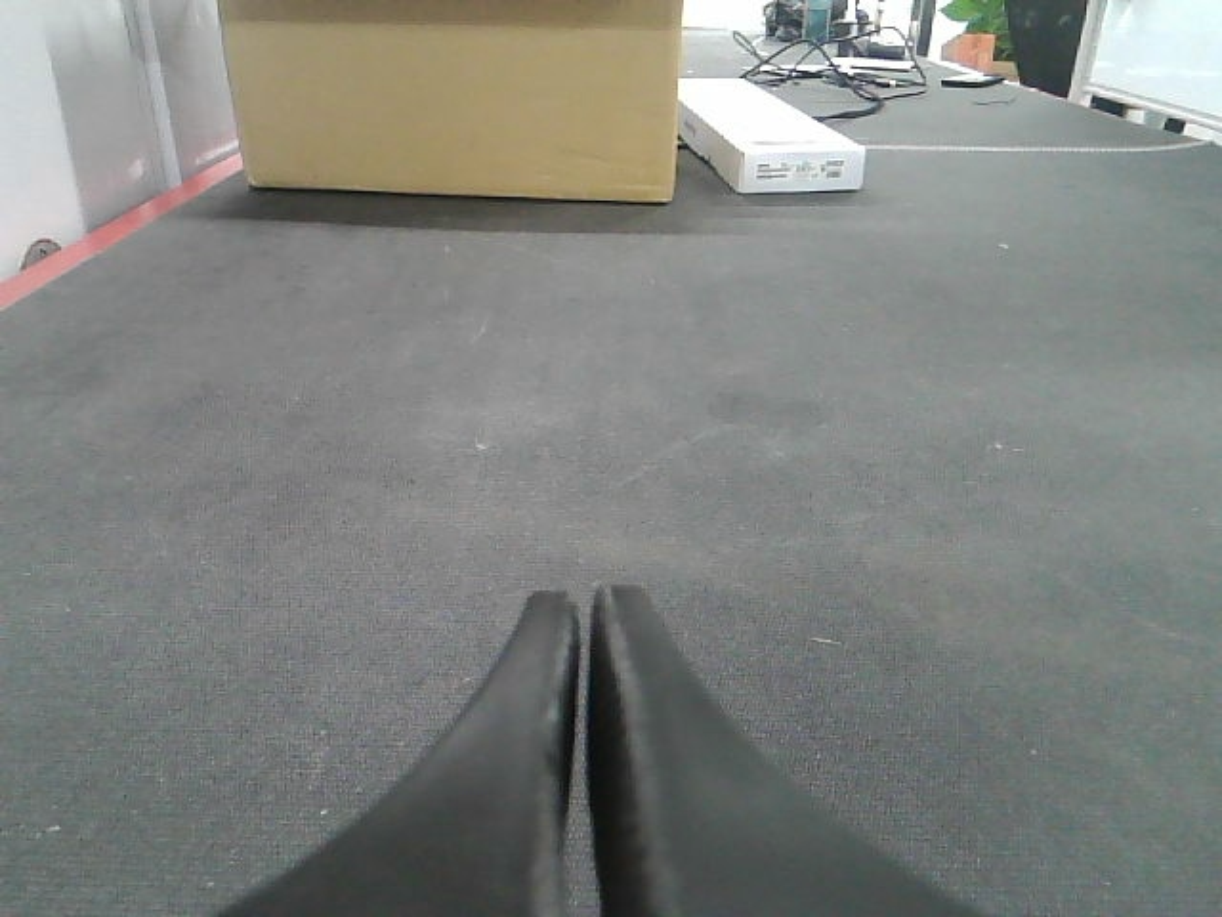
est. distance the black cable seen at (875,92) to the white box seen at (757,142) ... 0.833 m
